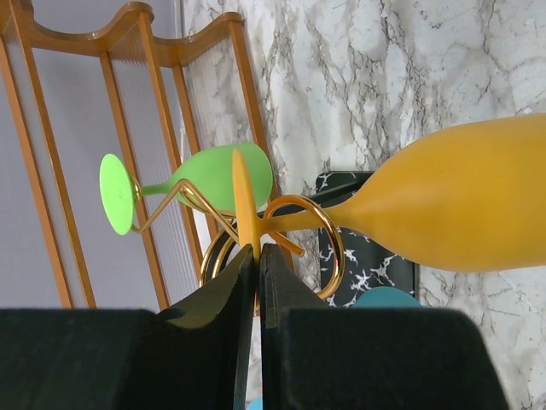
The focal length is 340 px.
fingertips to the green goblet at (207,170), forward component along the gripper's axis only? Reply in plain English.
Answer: The gripper's remaining advance to be level with the green goblet at (207,170) is 17.6cm.
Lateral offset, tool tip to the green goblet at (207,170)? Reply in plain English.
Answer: The arm's lateral step to align the jaws with the green goblet at (207,170) is 6.3cm to the left.
